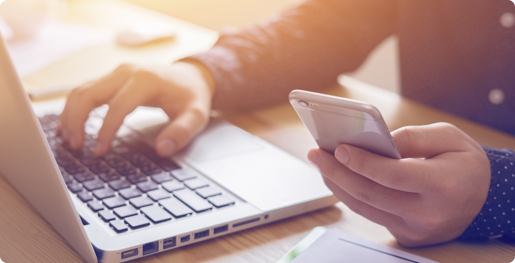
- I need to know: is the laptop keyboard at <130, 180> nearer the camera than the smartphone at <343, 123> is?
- No.
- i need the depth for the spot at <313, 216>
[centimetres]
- Estimated at 63.9 centimetres.
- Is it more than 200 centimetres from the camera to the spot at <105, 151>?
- No.
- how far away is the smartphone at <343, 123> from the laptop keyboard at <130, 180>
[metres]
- Just about 0.238 metres.
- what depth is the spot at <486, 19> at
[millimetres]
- The camera is 867 millimetres from the spot at <486, 19>.
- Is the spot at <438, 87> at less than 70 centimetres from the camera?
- No.
